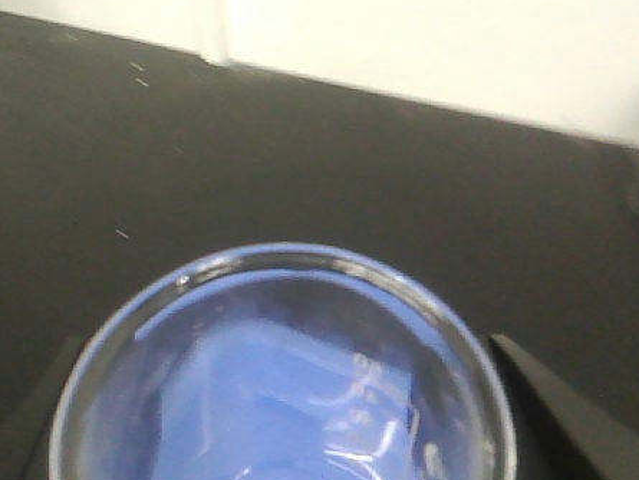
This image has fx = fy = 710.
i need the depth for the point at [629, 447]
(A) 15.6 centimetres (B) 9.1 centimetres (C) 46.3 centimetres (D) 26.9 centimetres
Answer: B
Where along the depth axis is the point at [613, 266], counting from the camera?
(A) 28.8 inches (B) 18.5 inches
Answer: B
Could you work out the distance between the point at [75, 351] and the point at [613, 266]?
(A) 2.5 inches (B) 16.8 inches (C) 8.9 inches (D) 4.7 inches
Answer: B
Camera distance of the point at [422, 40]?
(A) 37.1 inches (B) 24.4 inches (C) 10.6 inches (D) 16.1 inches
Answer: B
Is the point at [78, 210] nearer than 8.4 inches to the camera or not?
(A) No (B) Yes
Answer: A
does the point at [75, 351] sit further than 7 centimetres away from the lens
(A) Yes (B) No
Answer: A
